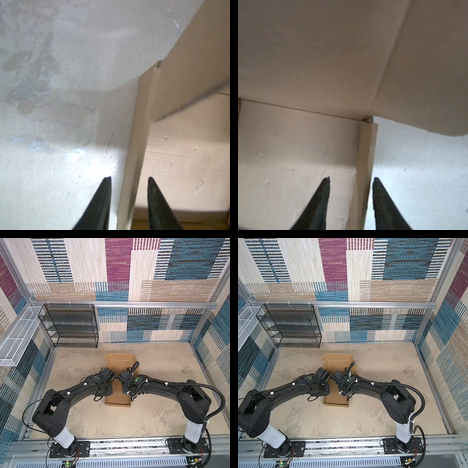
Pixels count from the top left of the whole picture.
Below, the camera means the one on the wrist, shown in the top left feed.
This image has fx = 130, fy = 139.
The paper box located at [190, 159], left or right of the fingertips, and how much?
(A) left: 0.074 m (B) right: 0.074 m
B
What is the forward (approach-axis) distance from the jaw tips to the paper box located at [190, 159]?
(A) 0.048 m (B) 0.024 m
A
